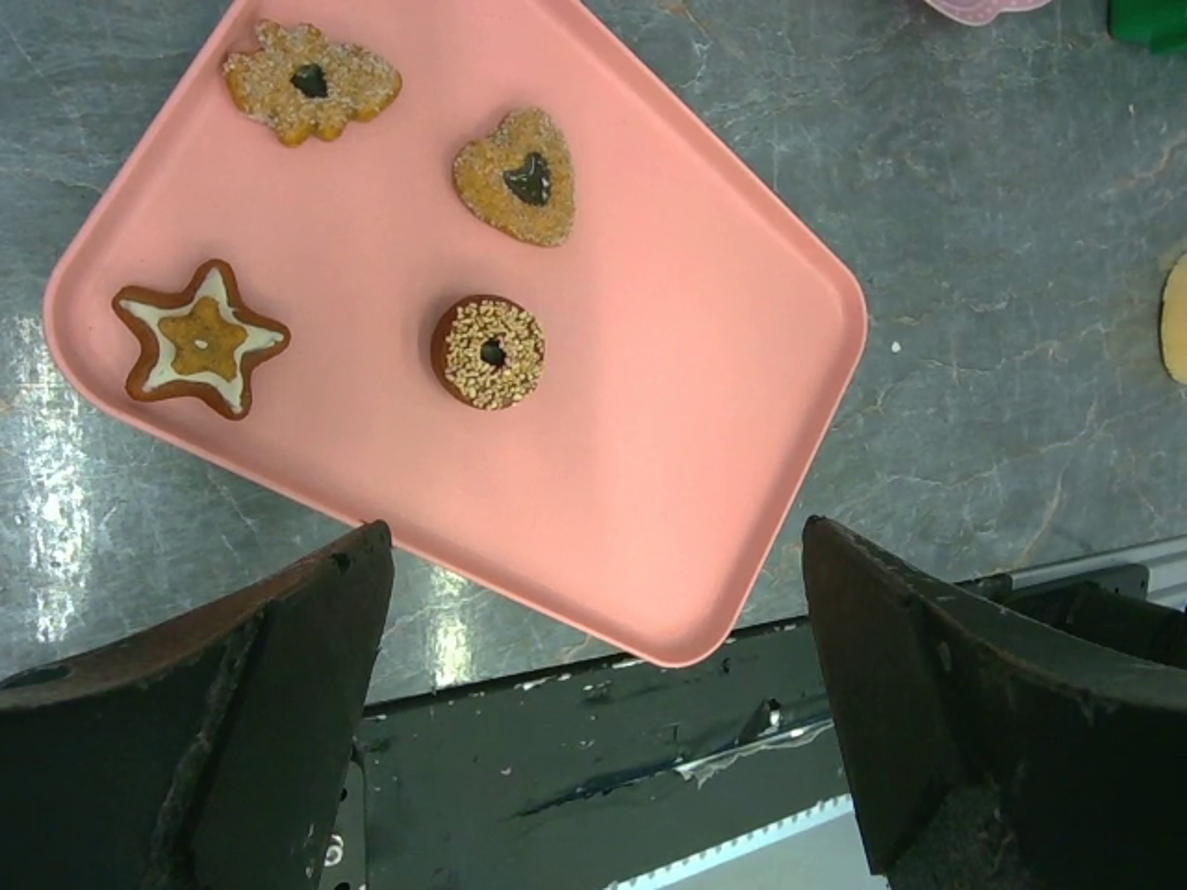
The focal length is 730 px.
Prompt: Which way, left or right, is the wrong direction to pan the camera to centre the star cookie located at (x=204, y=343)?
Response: right

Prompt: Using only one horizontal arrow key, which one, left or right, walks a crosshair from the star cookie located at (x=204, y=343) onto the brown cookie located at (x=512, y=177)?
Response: right

